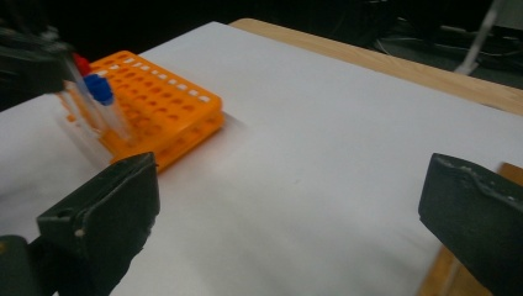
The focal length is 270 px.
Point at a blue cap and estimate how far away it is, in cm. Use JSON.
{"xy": [96, 83], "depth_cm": 22.4}
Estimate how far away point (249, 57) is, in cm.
47.8
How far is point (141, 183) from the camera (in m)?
0.074
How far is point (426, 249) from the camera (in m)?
0.214
